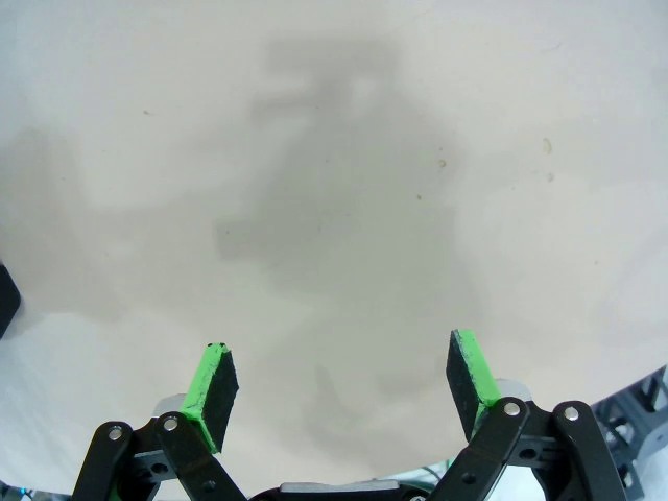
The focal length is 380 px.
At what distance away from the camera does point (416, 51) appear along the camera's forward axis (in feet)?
0.660

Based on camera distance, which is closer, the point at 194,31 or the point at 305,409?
the point at 194,31

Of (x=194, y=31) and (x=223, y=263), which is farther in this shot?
(x=223, y=263)

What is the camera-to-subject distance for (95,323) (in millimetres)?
277

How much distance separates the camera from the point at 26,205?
23.4cm

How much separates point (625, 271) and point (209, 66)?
35.9 cm

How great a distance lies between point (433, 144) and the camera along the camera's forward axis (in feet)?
0.736

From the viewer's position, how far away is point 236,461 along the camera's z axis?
343 mm

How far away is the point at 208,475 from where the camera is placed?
0.072 metres

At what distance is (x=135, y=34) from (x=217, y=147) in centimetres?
10.0

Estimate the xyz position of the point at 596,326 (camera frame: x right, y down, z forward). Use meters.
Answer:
(0.236, 0.059, 0.282)

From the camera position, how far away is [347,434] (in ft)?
1.064

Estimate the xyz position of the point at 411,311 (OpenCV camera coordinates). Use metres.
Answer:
(0.056, 0.037, 0.272)

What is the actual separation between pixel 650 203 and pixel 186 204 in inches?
14.37

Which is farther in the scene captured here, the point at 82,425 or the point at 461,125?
the point at 82,425

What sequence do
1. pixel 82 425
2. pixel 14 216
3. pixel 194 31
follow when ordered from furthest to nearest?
pixel 82 425 → pixel 14 216 → pixel 194 31

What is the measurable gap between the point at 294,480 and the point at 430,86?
384 millimetres

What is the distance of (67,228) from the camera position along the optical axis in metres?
0.243

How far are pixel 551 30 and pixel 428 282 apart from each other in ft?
0.656

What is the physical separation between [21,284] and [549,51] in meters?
0.466

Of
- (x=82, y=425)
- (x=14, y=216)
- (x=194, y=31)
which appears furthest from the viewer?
(x=82, y=425)

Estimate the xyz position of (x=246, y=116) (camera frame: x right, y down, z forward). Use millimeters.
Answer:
(-54, -88, 217)

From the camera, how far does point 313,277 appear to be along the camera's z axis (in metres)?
0.260
